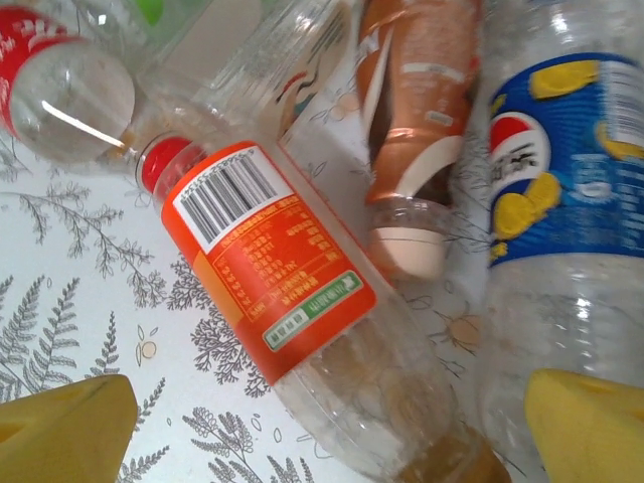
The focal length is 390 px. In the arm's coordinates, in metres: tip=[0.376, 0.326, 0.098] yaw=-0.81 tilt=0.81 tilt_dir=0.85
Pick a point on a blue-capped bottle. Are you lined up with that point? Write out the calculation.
Blue-capped bottle: pixel (561, 70)
Spot straight below the gripper: (339, 391)
Gap right in the picture ≈ 0.086 m
Gap up in the picture ≈ 0.106 m
Picture right, in the arm's axes = (cos(yaw), sin(yaw)) = (cos(-0.81), sin(-0.81)) = (0.689, -0.724)
Picture up, in the arm's axes = (-sin(yaw), cos(yaw)) = (0.724, 0.689)
Move = gap right × picture right + gap up × picture up = 0.086 × (0.689, -0.724) + 0.106 × (0.724, 0.689) = (0.136, 0.011) m
Target = tip + move = (0.376, 0.326) + (0.136, 0.011) = (0.512, 0.337) m
Distance to move = √(0.136² + 0.011²) = 0.136 m
Lined up (within 0.02 m)? 0.136 ≥ 0.02, so no
